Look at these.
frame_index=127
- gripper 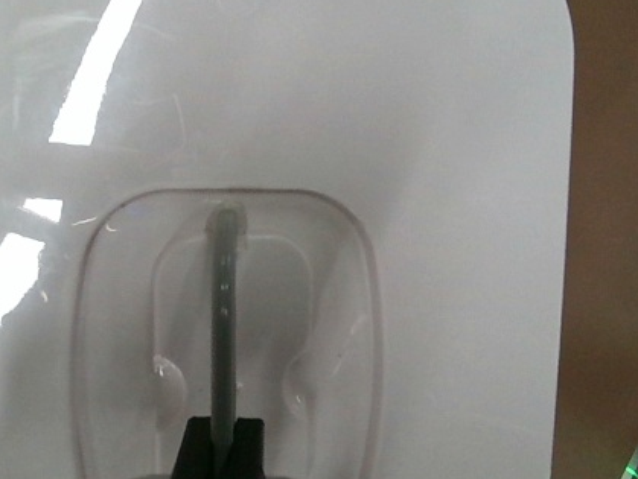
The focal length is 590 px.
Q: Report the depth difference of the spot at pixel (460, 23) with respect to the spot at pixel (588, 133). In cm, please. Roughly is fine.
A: approx. -35 centimeters
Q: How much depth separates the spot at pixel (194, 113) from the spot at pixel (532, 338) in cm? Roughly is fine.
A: approx. 3 centimeters
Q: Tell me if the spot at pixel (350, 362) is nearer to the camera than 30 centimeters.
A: yes
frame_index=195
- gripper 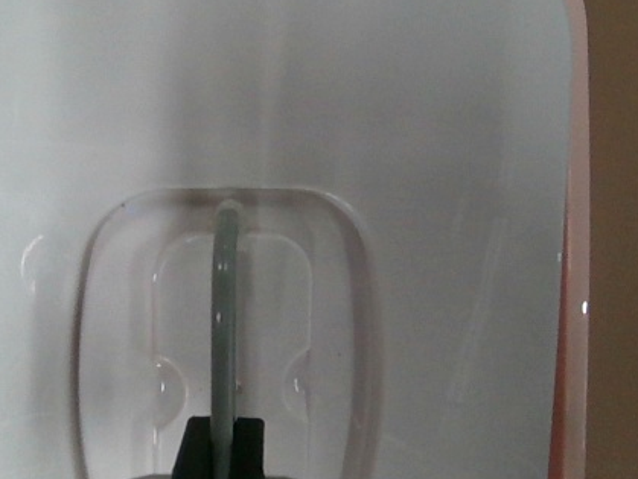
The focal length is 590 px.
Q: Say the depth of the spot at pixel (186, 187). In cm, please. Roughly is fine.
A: approx. 20 centimeters
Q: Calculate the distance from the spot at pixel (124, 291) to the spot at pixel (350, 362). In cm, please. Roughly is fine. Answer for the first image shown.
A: approx. 8 centimeters
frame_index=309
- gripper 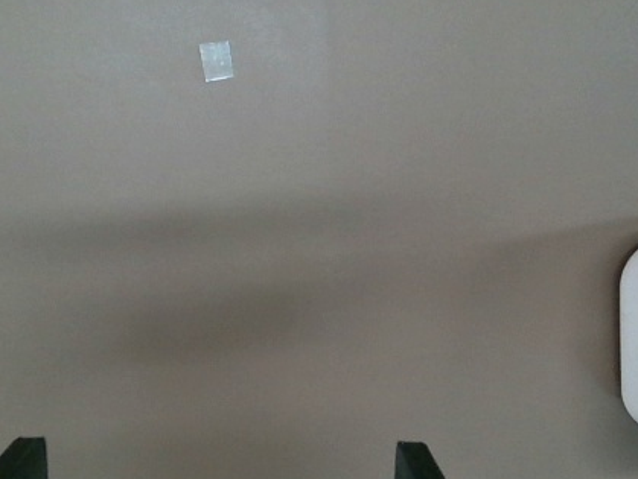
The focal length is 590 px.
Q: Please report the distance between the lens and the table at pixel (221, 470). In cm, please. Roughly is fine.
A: approx. 56 centimeters
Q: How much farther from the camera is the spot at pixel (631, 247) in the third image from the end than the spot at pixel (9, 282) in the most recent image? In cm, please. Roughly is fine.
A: 10 centimeters
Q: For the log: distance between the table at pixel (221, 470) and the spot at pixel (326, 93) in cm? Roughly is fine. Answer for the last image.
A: approx. 36 centimeters
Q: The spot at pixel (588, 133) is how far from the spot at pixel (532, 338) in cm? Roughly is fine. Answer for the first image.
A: approx. 39 centimeters
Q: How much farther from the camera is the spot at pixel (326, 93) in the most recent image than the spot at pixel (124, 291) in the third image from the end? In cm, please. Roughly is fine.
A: 31 centimeters
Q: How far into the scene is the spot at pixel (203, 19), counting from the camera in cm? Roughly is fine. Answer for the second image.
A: approx. 19 centimeters
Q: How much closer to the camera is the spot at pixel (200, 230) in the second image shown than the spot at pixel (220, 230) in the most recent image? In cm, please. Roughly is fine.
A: 30 centimeters
